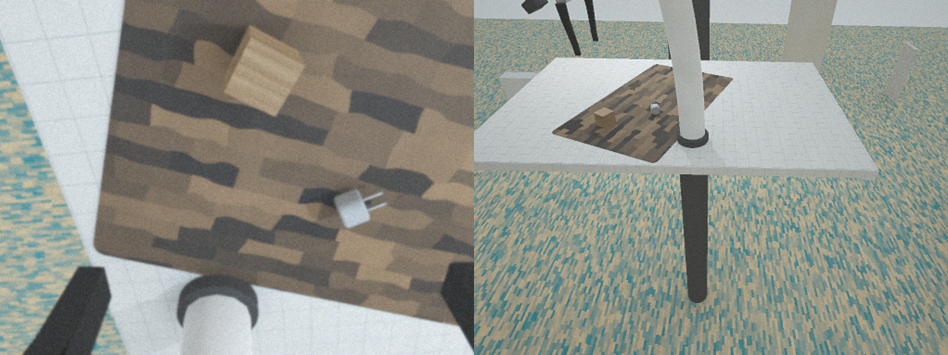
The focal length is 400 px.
The distance from the cube seen at x=263, y=71 to the plug seen at x=355, y=206 is 15.3 cm.
The distance from point x=127, y=134 to point x=307, y=46 is 16.5 cm.
The distance from point x=9, y=202 to point x=319, y=53 is 145.0 cm.
The distance from point x=117, y=287 to point x=180, y=117 is 22.0 cm.
